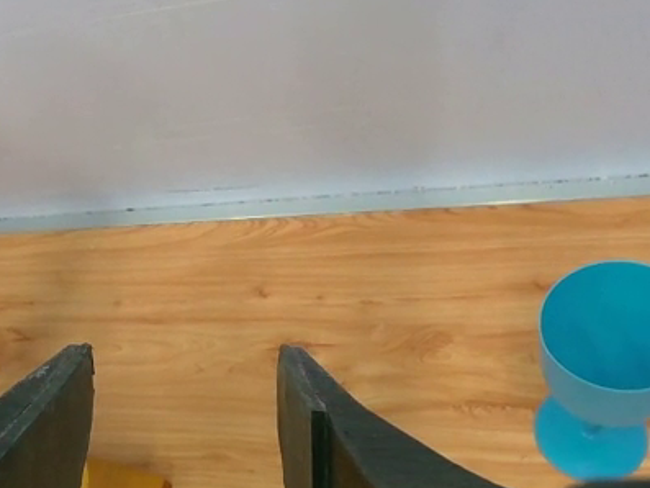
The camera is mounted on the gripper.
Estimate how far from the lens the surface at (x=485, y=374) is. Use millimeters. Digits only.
586

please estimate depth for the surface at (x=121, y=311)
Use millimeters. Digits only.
682

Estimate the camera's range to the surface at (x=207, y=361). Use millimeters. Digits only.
633

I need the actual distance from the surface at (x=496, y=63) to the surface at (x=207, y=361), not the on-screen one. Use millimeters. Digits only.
351

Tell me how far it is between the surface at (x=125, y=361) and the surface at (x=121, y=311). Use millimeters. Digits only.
58

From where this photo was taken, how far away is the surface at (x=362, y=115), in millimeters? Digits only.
649

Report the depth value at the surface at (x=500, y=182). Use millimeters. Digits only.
710

